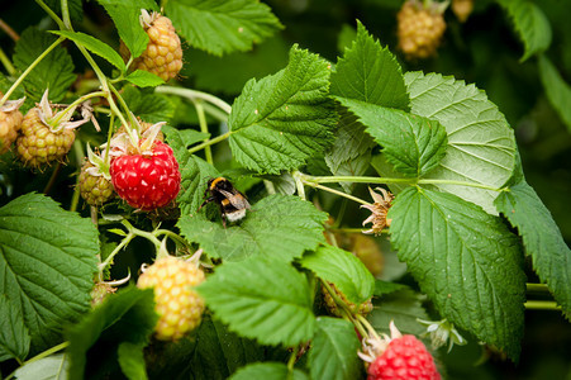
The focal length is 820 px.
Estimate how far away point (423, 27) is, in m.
0.399
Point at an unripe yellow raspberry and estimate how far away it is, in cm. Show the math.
Position in the image: (174, 295)
Edge pixels: (169, 256), (180, 337)
Span in the image = √((180 - 169)² + (337 - 256)²) = 82 px
Actual span ≈ 2.2 cm
Distance from the camera = focal length × actual span / span in the image = 820 × 2.2 / 82 = 22.0 cm
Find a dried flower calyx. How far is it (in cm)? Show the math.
Position in the image: (379, 210)
Edge pixels: (374, 233), (381, 188)
Span in the image = √((381 - 374)² + (233 - 188)²) = 46 px
Actual span ≈ 1.5 cm
Distance from the camera = focal length × actual span / span in the image = 820 × 1.5 / 46 = 26.7 cm
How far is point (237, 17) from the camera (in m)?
0.327
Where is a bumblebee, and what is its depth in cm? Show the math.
Position in the image: (225, 200)
Edge pixels: (208, 181), (243, 217)
Span in the image = √((243 - 208)² + (217 - 181)²) = 50 px
Actual span ≈ 1.5 cm
Distance from the camera = focal length × actual span / span in the image = 820 × 1.5 / 50 = 24.6 cm
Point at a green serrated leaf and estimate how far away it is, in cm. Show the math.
Position in the image: (462, 264)
Edge pixels: (405, 190), (519, 348)
Span in the image = √((519 - 405)² + (348 - 190)²) = 195 px
Actual span ≈ 6.0 cm
Distance from the camera = focal length × actual span / span in the image = 820 × 6.0 / 195 = 25.2 cm
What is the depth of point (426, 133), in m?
0.269
